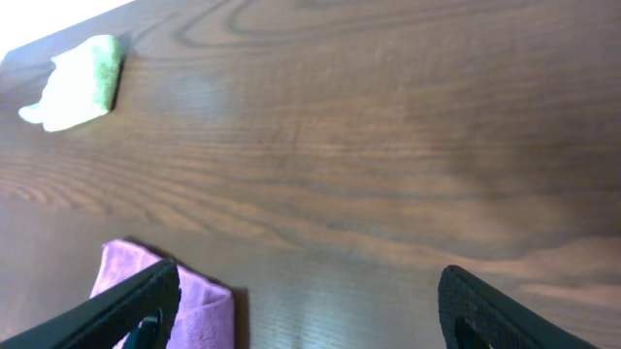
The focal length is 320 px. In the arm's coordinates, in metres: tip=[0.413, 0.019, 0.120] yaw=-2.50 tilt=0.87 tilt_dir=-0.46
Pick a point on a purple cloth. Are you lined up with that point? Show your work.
Purple cloth: at (204, 321)
Spot straight below the gripper: (404, 283)
Offset right in the picture ≈ -0.146 m
Offset up in the picture ≈ -0.028 m
Picture right, in the arm's axes = (cos(yaw), sin(yaw)) = (cos(-2.50), sin(-2.50)) = (-0.801, -0.598)
Picture up, in the arm's axes = (-sin(yaw), cos(yaw)) = (0.598, -0.801)
Move = offset right × picture right + offset up × picture up = -0.146 × (-0.801, -0.598) + (-0.028) × (0.598, -0.801) = (0.100, 0.110) m
New position = tip + move = (0.413, 0.019) + (0.100, 0.110) = (0.513, 0.129) m
Length of the move = √(0.100² + 0.110²) = 0.149 m
Lined up (within 0.02 m)? 0.149 ≥ 0.02, so no
